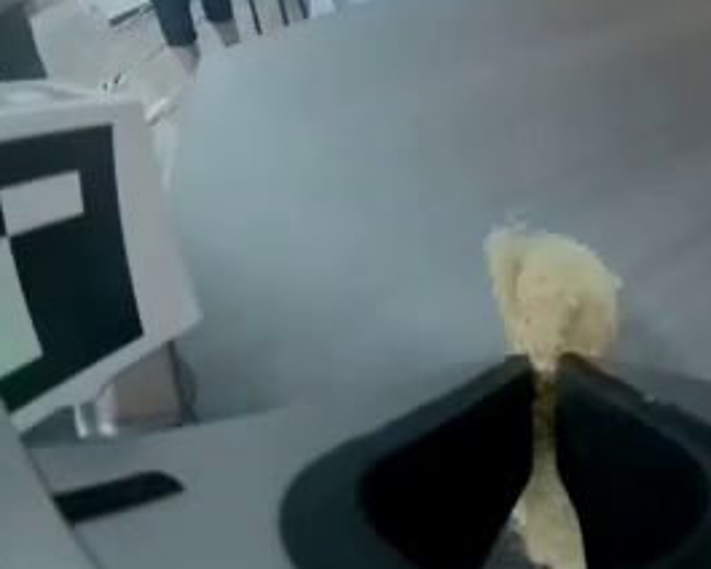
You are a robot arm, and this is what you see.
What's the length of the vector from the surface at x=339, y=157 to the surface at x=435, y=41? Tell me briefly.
Roughly 0.172 meters.
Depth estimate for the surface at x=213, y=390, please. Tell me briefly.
Maybe 0.236 meters.
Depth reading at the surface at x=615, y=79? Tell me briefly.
0.246 meters.
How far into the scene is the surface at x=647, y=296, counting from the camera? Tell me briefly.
Close to 0.168 meters.
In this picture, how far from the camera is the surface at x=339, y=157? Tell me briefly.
0.296 meters, roughly.
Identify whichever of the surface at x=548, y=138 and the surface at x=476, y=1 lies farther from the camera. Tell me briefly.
The surface at x=476, y=1 is the farther one.
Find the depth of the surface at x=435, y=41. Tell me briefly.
About 0.350 meters from the camera.
